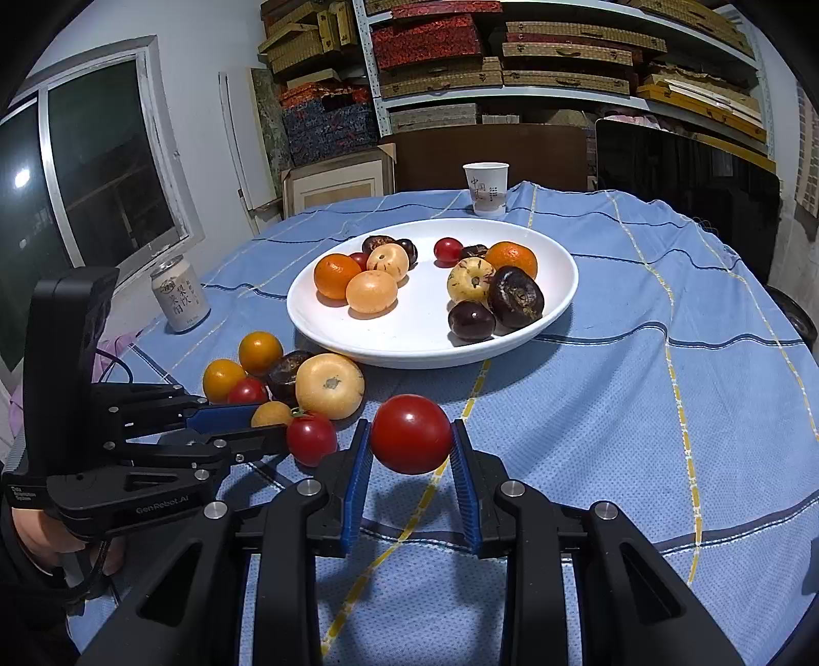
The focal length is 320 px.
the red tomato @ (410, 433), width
Roughly 2.9 cm.

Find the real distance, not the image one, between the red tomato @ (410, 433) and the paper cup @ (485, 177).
It comes to 44.1 cm.

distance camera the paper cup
41.7 cm or so.

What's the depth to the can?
About 30.2 cm from the camera.

